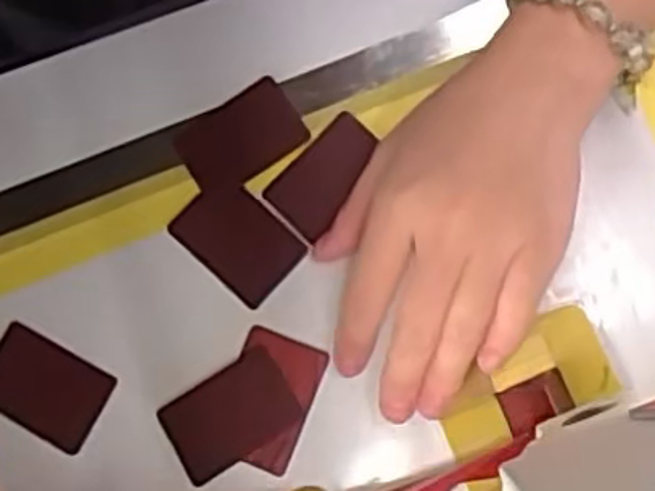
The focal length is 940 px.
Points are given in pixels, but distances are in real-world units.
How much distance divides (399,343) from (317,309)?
6.2 centimetres

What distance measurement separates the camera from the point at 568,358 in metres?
0.380

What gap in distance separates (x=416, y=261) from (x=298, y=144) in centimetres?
9.4

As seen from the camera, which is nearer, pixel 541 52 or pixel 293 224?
pixel 541 52

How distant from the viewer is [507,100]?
343mm

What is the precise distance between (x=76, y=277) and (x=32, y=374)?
0.043 metres

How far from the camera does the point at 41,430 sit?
1.322ft

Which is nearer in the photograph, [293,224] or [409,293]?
[409,293]

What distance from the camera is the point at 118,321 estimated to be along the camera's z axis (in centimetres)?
40.5

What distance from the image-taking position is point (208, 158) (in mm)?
409

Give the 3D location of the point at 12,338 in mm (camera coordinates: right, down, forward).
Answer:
(-131, 38, 410)

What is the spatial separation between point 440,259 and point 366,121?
99 mm

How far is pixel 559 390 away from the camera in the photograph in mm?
378

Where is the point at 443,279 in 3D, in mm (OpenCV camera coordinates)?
(41, 11, 334)

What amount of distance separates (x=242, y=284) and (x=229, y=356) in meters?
0.030

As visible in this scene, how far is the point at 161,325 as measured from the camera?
15.85 inches

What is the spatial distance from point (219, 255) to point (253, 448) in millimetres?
80

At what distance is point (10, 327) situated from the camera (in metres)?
0.411

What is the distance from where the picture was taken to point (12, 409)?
40.5 cm

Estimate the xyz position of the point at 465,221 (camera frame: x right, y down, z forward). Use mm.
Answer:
(49, -9, 333)
